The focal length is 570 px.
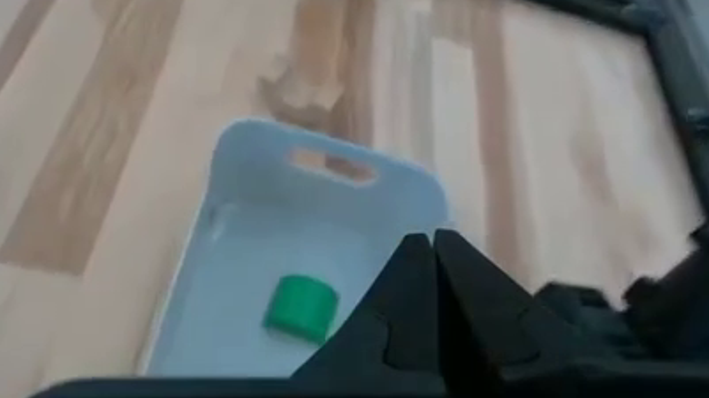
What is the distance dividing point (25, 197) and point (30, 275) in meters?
0.051

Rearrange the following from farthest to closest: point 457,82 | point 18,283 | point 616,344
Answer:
point 457,82
point 18,283
point 616,344

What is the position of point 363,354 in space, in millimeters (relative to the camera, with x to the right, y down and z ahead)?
(1, 17, 63)

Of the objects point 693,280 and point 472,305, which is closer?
point 472,305

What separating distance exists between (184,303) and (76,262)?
66 mm

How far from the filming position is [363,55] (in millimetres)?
497

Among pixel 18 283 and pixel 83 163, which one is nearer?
pixel 18 283

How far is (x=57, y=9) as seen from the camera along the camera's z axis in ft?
1.381

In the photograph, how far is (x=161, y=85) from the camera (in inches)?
16.31

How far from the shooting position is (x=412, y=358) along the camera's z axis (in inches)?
2.47

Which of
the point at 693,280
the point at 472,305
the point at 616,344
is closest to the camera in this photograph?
the point at 472,305

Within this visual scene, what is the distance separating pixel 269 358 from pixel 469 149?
0.242 meters

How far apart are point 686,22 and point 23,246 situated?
2.879m

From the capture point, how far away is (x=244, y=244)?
36.8 centimetres

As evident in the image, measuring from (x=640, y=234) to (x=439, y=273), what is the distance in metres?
0.460

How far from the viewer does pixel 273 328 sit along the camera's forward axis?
345mm

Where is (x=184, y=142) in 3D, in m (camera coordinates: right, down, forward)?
(-0.117, -0.040, 0.396)

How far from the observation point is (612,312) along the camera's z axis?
0.894 feet

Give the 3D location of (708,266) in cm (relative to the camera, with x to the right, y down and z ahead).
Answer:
(17.6, 3.3, 28.1)

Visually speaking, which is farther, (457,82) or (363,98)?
(457,82)

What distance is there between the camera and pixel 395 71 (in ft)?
1.633

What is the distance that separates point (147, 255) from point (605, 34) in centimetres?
54.9

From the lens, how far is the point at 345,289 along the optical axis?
1.224 feet
